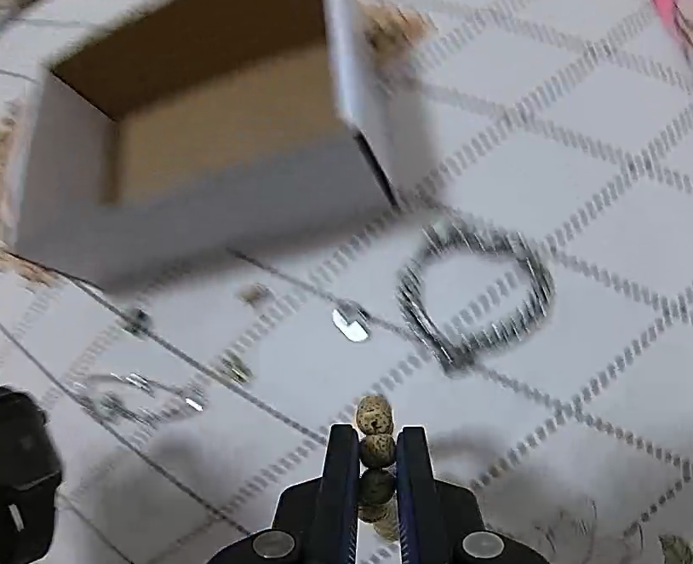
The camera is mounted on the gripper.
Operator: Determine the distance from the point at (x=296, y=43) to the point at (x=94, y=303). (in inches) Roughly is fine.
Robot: 7 inches
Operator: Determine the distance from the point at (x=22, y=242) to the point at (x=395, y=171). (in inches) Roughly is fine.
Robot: 7 inches
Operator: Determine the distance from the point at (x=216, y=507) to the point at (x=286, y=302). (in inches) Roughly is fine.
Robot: 4 inches
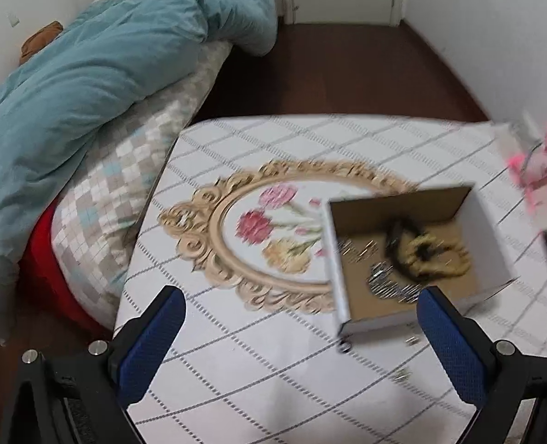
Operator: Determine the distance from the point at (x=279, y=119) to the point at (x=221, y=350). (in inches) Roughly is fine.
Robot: 14 inches
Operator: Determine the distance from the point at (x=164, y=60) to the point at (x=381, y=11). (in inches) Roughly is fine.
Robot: 81 inches
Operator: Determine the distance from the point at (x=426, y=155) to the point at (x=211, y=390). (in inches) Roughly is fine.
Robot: 16 inches
